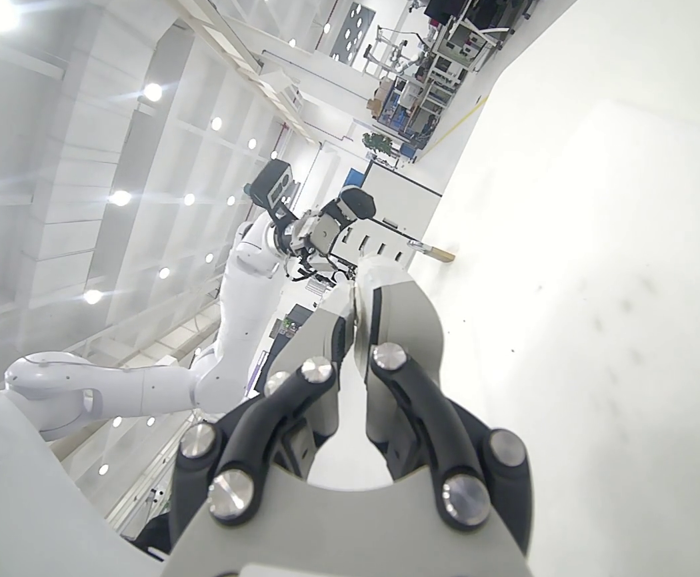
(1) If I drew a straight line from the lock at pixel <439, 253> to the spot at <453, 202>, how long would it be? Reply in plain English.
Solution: Taking depth into account, the lock at pixel <439, 253> and the spot at <453, 202> are 16.4 cm apart.
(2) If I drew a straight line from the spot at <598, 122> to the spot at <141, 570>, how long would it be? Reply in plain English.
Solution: Taking depth into account, the spot at <598, 122> and the spot at <141, 570> are 65.2 cm apart.
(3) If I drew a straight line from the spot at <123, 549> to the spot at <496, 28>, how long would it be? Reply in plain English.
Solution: Taking depth into account, the spot at <123, 549> and the spot at <496, 28> are 586.7 cm apart.
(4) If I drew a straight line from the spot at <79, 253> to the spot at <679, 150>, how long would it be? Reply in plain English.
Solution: Taking depth into account, the spot at <79, 253> and the spot at <679, 150> are 439.8 cm apart.
